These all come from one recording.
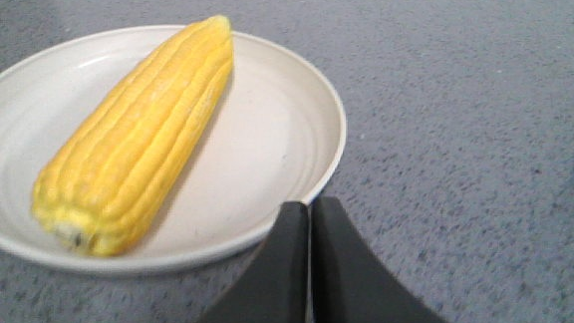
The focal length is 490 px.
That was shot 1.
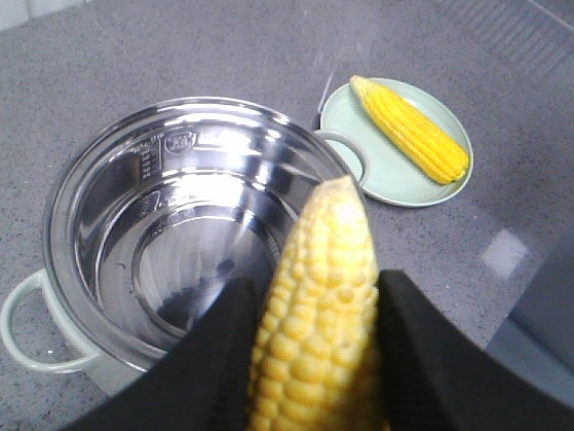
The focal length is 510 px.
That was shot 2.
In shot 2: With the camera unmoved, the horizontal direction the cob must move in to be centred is left.
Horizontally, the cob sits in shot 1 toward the left.
